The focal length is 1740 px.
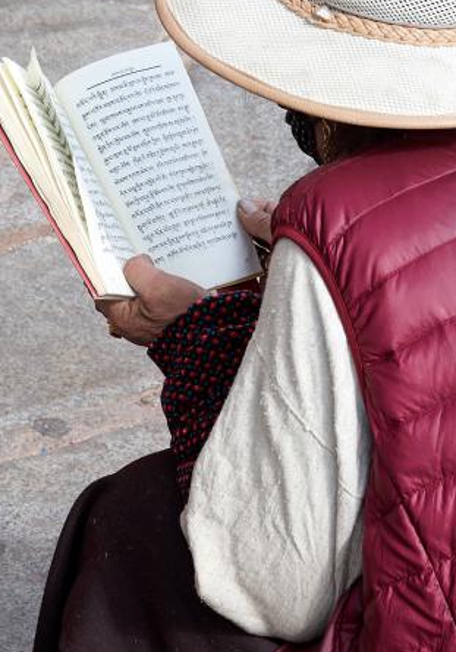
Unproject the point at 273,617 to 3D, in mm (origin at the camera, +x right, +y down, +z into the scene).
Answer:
(43, 273, 1658)

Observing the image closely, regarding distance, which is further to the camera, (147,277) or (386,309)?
(147,277)

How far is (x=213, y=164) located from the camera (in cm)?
194

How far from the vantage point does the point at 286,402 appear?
5.06 feet

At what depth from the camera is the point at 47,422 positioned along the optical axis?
2.85 m

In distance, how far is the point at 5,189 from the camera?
3.43 m

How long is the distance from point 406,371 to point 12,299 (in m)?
1.73

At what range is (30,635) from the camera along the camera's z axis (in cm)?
244

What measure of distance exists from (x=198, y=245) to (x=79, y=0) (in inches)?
90.0

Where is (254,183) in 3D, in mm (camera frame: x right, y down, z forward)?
(51, -278, 3409)

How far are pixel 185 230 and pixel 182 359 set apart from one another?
0.68 feet

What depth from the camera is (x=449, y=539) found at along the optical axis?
4.96 ft

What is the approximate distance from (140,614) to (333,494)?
0.99 ft

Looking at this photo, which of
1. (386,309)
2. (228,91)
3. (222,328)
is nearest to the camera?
(386,309)

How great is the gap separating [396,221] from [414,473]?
8.6 inches

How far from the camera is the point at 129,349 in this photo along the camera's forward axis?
3003 mm

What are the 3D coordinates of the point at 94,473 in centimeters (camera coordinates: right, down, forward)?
(-21, 23, 273)

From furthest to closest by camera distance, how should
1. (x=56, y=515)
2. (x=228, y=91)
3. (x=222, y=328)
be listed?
(x=228, y=91) → (x=56, y=515) → (x=222, y=328)

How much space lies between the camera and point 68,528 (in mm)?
1856

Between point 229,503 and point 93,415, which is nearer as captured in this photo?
point 229,503

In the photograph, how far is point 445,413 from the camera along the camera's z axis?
1499 mm

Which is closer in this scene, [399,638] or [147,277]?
[399,638]

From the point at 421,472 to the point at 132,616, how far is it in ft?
1.33
